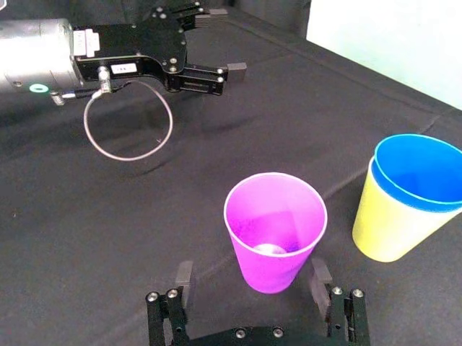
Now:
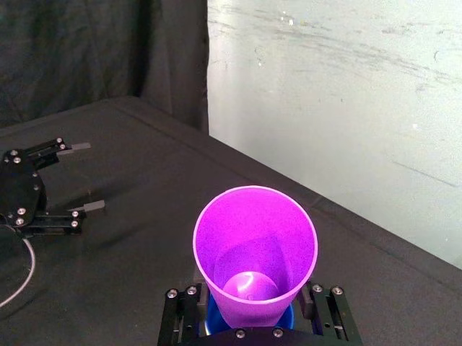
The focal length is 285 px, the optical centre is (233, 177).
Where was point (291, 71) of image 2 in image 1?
out of view
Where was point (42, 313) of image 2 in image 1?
[175, 174]
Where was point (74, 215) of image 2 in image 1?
[219, 72]
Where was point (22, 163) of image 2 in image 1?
[168, 20]
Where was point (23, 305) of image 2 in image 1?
[158, 167]
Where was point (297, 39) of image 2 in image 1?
out of view
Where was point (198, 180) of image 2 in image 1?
[310, 82]
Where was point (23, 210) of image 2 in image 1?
[174, 60]
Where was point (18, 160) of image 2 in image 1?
[164, 16]
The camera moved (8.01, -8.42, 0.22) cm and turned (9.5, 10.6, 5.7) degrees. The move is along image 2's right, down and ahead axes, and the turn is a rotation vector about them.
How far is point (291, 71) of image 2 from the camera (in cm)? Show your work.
Match in image 1: out of view, so can't triangulate
Estimated depth ≈ 69.1 cm
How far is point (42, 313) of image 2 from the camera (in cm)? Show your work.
Match in image 1: (175, 174)
Lens distortion: small
Corrected for the turn = (175, 174) rotated by (-9.5, -10.6, -5.7) degrees = (118, 232)
Shift in y = 232 - 313 = -81 px
Pixels from centre = 232 - 177 = 55 px
Depth = (focal length * move down - pixels from centre * move ahead) / shift = (285 * (-8.42) - 55 * 0.22) / (-81) = (-2399.7 - 12.1) / (-81) = -2411.8 / (-81) = 29.8 cm
